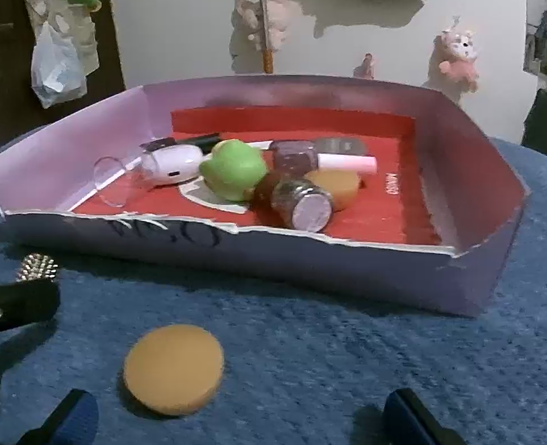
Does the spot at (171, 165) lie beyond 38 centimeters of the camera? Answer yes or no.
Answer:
No
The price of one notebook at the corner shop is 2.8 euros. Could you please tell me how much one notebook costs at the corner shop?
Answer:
2.8 euros
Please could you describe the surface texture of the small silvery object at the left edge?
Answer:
Bumpy, with small raised studs
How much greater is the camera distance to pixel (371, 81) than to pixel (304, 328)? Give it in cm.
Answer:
That's about 15.6 centimeters.
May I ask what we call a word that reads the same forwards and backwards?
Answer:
A palindrome
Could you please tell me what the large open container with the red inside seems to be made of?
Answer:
Cardboard
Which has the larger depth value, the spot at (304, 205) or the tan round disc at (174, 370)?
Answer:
It would be the spot at (304, 205).
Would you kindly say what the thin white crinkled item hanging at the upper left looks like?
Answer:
A plastic bag
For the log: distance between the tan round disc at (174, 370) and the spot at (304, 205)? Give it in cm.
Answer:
About 11.3 centimeters apart.
